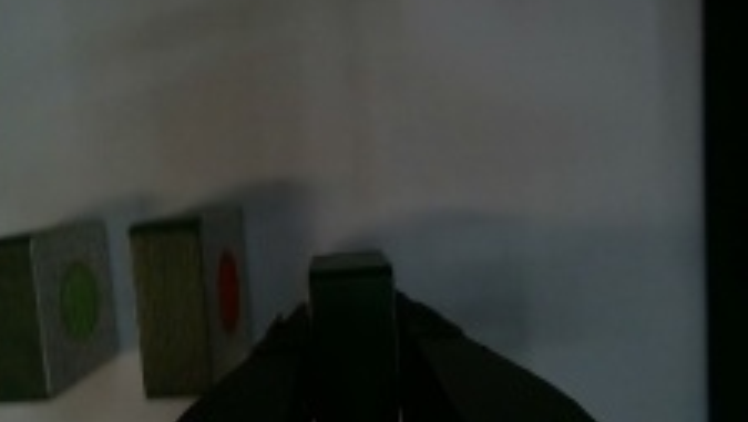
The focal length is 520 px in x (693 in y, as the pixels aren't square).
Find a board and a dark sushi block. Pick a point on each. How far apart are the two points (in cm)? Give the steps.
Board: pixel (497, 78), depth ≈ 15.7 cm
Dark sushi block: pixel (350, 343), depth ≈ 10.4 cm
Difference across the image ≈ 7.2 cm
Depth difference = 15.7 - 10.4 = 5.3 cm
Straight-line distance = √(difference across the image² + depth difference²) = √(7.2² + 5.3²) = 8.9 cm
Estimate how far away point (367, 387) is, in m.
0.10
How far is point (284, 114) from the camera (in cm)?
16.7
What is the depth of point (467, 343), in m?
0.11
